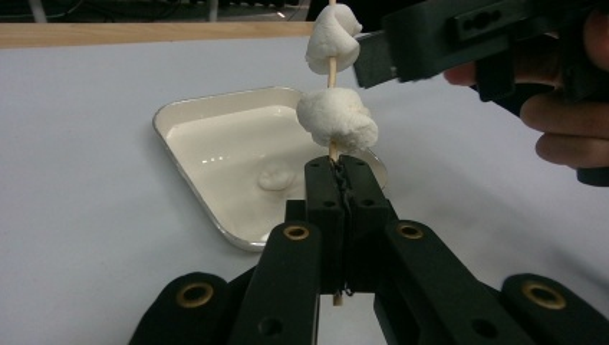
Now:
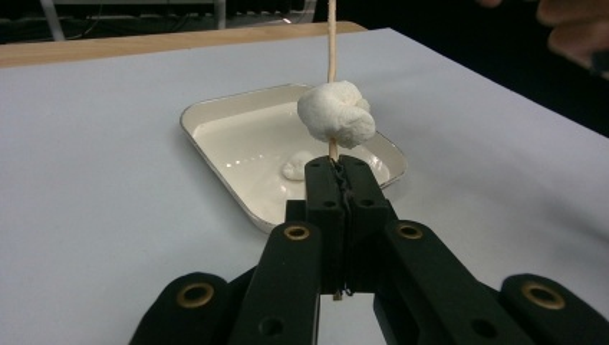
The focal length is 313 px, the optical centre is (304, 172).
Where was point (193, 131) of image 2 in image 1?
[166, 133]
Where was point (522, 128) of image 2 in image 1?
[505, 145]
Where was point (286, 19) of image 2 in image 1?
[280, 13]
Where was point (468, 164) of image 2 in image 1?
[450, 180]
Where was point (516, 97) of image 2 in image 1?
[501, 111]
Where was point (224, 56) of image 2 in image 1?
[208, 52]
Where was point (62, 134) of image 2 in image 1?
[20, 129]
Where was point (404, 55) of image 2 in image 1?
hidden
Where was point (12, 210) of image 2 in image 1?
out of view
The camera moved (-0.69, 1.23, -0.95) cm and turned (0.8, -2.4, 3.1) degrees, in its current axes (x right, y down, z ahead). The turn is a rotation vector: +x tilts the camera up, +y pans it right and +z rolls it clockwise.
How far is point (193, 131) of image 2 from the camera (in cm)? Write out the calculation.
Match in image 1: (166, 133)
Lens distortion: small
Without the rotation = (166, 133) rotated by (-0.8, 2.4, -3.1) degrees = (180, 145)
Disparity in y = 145 − 131 = 14 px
Pixels from centre = 145 − 172 = -27 px
Depth = (focal length × move down − pixels from centre × move ahead) ÷ disparity = (313 × 1.23 − (-27) × (-0.95)) ÷ 14 = (384.99 − 25.65) ÷ 14 = 359.34 ÷ 14 = 25.7 cm
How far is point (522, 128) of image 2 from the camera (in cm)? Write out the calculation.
Match in image 1: (505, 145)
Lens distortion: small
Without the rotation = (505, 145) rotated by (-0.8, 2.4, -3.1) degrees = (522, 137)
Disparity in y = 137 − 128 = 9 px, too small to triangulate
Depth ≈ 38.7 cm
